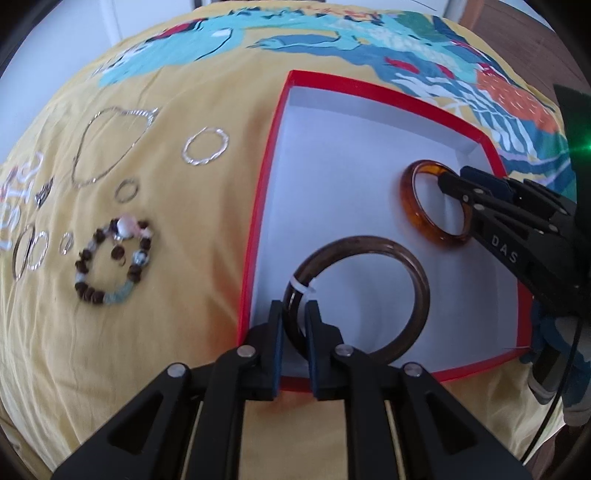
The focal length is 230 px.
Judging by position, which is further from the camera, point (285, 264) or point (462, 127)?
point (462, 127)

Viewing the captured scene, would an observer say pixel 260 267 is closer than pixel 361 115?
Yes

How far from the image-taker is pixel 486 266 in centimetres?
13.1

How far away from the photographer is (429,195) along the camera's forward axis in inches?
5.81

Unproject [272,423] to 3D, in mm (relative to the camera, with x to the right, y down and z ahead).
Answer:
(-11, 90, 91)

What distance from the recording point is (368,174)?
14.9cm

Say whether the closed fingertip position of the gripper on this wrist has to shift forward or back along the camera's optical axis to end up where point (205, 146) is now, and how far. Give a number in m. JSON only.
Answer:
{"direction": "forward", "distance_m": 0.025}

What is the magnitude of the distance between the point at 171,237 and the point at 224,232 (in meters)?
0.035

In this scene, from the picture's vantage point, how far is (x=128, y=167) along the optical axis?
14.7 cm

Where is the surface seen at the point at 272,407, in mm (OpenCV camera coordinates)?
(-10, 81, 95)

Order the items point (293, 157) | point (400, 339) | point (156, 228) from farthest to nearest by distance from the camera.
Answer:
point (293, 157), point (156, 228), point (400, 339)

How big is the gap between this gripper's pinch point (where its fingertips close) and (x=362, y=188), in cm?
9.1

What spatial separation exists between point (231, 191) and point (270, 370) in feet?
0.361

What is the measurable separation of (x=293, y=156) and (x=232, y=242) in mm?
73

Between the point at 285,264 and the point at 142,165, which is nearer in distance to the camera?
the point at 285,264

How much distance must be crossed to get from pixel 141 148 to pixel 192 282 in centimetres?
13.8

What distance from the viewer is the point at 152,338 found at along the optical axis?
103 millimetres

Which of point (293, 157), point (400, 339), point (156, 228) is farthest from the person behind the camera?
point (293, 157)

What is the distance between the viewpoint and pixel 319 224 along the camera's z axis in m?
0.134

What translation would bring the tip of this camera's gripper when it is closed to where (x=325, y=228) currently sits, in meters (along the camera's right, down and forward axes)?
(0.020, -0.047, 0.003)

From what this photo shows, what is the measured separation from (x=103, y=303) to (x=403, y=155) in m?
0.248

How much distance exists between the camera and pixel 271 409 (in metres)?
0.095

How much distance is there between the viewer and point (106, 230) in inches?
4.91

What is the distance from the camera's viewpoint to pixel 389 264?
12.6cm

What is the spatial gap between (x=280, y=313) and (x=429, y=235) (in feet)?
0.364

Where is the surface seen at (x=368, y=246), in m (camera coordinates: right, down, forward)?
(0.041, -0.001, 0.119)

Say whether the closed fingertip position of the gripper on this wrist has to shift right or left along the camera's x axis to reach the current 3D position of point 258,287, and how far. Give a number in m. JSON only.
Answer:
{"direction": "left", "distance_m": 0.018}
